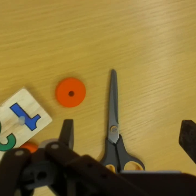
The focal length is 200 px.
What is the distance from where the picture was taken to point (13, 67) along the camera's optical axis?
22.2 centimetres

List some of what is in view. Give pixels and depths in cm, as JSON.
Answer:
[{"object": "round orange block", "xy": [70, 92], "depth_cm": 24.5}]

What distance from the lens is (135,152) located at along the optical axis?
1.017 feet

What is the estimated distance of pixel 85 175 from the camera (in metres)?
0.084

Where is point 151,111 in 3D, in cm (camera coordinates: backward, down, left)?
(-29.4, 2.0, -7.8)

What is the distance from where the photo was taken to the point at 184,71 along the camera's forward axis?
288mm

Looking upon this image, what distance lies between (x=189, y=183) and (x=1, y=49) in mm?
211

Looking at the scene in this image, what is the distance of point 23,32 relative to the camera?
214 mm

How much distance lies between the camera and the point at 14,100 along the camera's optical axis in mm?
226

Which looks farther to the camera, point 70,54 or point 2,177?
point 70,54

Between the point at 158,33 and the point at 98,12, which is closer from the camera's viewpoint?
the point at 98,12

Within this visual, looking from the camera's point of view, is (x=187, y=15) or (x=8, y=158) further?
(x=187, y=15)

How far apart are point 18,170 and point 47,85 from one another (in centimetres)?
15.7

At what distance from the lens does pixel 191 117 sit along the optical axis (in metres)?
0.319

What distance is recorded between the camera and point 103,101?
0.267 meters

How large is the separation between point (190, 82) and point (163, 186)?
24.3 centimetres

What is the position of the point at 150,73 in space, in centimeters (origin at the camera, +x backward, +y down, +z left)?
(-27.4, -3.4, -7.0)
